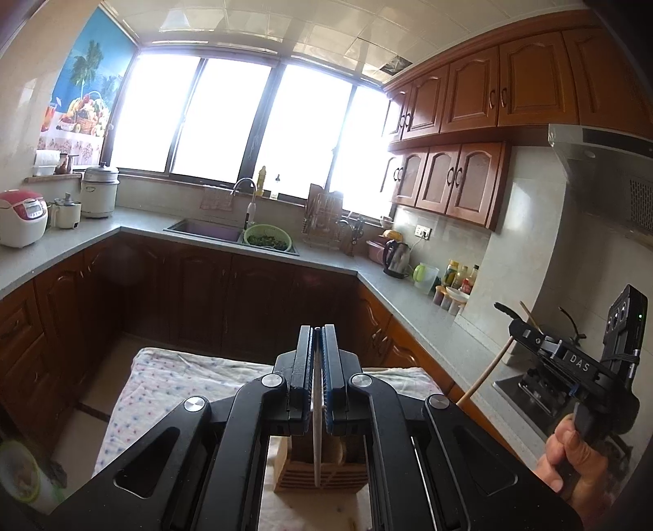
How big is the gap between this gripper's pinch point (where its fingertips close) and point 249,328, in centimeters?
140.8

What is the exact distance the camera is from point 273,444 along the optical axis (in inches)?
14.22

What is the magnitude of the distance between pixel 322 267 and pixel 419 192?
76.0 centimetres

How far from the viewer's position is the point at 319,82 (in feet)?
5.622

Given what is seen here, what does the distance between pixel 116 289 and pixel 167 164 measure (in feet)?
3.584

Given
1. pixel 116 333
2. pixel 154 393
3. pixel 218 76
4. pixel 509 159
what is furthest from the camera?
pixel 218 76

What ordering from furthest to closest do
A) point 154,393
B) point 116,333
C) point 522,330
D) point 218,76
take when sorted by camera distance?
point 218,76 → point 116,333 → point 154,393 → point 522,330

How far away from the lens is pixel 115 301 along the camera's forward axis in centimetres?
115.4

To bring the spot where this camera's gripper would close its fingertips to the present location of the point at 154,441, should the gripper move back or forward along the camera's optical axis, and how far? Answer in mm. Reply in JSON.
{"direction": "back", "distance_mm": 87}

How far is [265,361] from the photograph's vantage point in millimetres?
1545

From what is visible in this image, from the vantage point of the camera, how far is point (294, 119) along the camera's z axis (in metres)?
1.796

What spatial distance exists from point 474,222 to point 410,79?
47.80 inches

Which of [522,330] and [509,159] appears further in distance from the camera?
[509,159]

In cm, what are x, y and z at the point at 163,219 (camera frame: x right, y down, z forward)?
(-100.9, -32.1, 144.6)

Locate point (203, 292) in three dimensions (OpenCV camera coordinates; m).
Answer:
(-0.623, 0.138, 1.315)

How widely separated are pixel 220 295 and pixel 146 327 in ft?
1.886

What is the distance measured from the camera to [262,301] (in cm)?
140.5

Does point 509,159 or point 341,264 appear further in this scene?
point 341,264

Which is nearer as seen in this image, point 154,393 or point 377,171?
point 154,393

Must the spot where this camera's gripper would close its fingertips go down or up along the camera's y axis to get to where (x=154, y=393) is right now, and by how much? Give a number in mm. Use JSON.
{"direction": "down", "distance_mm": 209}

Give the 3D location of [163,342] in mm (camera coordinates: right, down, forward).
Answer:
(-970, 475, 1359)

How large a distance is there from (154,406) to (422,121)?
1.734 meters

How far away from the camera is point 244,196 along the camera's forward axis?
1707 mm

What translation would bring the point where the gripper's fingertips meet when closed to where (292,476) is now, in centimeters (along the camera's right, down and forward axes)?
(-2.9, 24.1, 11.9)

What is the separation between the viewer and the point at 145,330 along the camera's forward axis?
130.5cm

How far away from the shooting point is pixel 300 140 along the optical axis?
1.859 m

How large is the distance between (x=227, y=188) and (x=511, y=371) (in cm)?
197.2
